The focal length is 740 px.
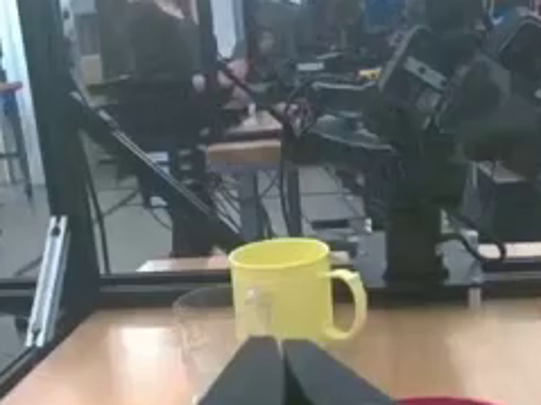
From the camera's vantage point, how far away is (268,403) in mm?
81

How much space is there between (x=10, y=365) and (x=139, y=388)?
0.514 feet

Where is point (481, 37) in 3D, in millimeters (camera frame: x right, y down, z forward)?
(173, -136, 645)

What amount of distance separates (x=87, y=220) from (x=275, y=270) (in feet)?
0.969

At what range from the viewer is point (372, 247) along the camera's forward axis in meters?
0.831

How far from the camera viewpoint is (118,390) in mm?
609

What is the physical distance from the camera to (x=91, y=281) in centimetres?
82.8

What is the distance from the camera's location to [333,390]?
0.086m

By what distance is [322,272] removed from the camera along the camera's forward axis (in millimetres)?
625

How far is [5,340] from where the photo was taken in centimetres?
82.9

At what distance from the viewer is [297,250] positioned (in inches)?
26.57

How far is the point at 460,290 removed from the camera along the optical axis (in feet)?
2.452

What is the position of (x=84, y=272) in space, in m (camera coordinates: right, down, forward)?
(-0.213, 0.080, 0.824)

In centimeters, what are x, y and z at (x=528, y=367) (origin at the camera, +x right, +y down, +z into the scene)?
(20.1, 13.1, 59.0)

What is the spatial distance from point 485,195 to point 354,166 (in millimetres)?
139
